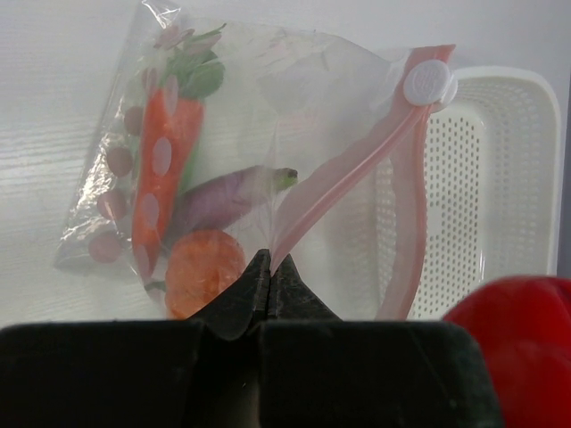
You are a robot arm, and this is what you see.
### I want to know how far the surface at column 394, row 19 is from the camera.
15.6 inches

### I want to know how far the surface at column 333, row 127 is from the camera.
15.0 inches

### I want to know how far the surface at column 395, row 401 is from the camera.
1.2 inches

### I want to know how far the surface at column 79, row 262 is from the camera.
12.2 inches

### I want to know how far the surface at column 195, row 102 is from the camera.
12.6 inches

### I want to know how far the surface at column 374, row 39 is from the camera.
15.4 inches

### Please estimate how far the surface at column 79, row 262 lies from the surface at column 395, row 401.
13.4 inches

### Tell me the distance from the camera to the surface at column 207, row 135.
13.1 inches

